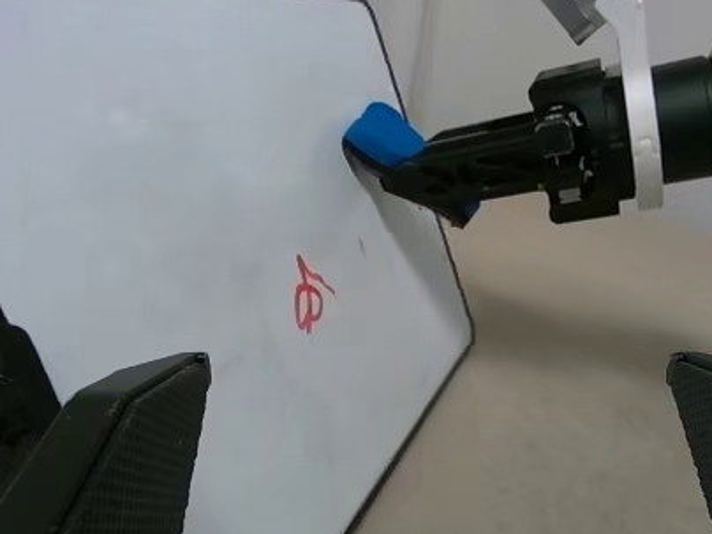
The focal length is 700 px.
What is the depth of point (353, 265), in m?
0.28
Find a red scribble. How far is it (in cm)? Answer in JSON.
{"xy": [309, 298], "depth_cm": 25.2}
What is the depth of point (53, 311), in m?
0.15
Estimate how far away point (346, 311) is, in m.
0.28
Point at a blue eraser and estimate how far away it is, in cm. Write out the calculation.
Location: (385, 136)
Endpoints: (361, 117), (408, 159)
Apparent size = sqrt((408 - 361)^2 + (159 - 117)^2) = 63 px
Actual size ≈ 2.7 cm
Depth = focal length * actual size / apparent size = 700 * 2.7 / 63 = 30.0 cm
